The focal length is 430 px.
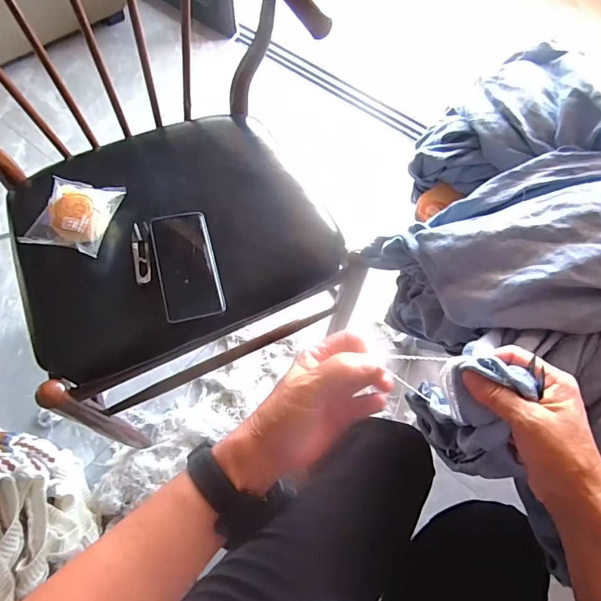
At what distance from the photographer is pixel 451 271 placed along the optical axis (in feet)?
1.440

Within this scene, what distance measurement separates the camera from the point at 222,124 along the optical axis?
0.714m

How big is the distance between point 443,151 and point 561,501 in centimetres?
42.6

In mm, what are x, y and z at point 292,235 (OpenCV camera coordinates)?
(-12, -96, 629)

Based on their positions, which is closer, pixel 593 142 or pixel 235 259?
pixel 593 142

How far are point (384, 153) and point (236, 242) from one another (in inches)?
27.06

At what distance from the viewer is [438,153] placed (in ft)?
1.798

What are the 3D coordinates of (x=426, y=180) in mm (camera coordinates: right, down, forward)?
(165, -158, 560)

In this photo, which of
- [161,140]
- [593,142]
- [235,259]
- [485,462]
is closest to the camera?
[485,462]

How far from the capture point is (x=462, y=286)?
0.431 metres

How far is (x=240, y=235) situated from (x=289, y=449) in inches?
14.13

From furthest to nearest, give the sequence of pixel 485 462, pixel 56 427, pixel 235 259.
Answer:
pixel 56 427
pixel 235 259
pixel 485 462

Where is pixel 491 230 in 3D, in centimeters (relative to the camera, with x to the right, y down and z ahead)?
(18.8, -6.8, 41.9)

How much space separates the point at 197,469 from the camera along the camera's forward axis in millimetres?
309

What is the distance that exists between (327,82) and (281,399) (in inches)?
41.80

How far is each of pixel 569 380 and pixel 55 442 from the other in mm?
905

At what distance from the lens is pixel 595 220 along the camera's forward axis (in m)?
0.391

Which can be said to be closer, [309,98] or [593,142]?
[593,142]

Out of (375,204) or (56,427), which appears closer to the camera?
(56,427)

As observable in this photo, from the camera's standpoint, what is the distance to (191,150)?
0.670m

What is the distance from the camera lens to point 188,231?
588mm

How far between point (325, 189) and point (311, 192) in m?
0.039

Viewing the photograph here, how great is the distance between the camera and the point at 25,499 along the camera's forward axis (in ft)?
2.369
